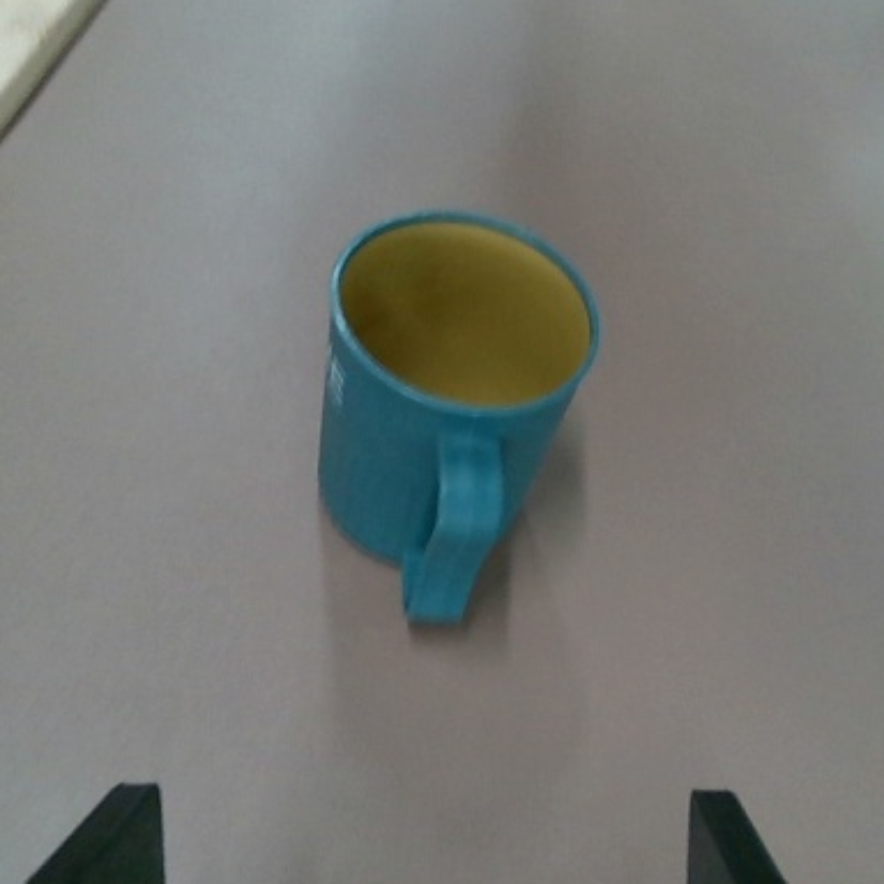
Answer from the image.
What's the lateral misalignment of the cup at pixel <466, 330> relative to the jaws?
right by 0.3 centimetres

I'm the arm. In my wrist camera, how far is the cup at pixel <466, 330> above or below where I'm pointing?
up by 9.6 centimetres

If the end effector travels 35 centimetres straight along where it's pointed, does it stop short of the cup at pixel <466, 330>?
no

